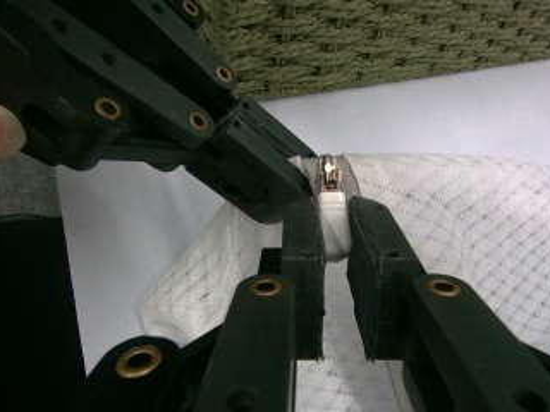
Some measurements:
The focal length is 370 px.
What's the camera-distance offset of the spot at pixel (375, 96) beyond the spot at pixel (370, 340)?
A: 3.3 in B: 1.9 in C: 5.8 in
C: 5.8 in
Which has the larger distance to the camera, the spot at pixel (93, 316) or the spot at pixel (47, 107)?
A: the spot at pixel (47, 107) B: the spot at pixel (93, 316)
B: the spot at pixel (93, 316)
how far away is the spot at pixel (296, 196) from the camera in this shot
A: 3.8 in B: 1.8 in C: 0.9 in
A: 3.8 in
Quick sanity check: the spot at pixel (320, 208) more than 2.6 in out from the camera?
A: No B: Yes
B: Yes
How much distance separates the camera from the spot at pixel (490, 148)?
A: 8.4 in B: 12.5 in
A: 8.4 in
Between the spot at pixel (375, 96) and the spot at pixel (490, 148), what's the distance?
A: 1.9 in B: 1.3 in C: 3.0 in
C: 3.0 in
